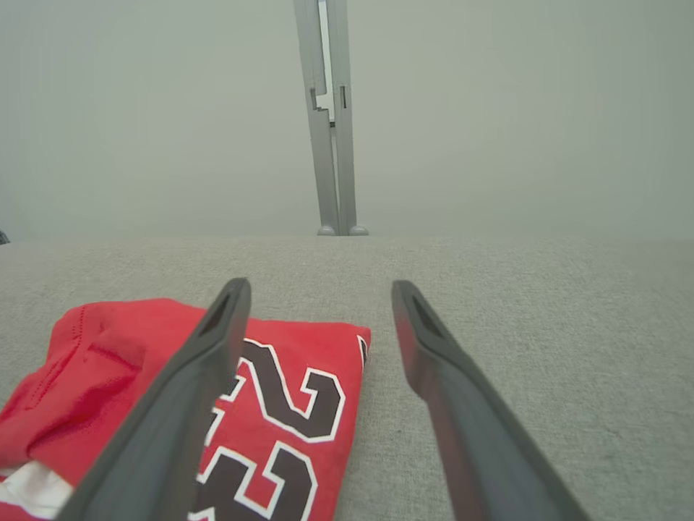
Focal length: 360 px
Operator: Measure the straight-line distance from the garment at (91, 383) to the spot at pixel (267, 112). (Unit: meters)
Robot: 0.566 m
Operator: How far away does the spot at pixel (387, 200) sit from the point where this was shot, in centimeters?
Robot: 70.0 cm
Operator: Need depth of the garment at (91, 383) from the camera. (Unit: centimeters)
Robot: 19.2 cm
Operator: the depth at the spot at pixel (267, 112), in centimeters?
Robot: 64.2 cm
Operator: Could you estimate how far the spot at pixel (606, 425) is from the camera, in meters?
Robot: 0.207 m
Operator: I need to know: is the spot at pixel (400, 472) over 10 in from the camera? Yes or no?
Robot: no
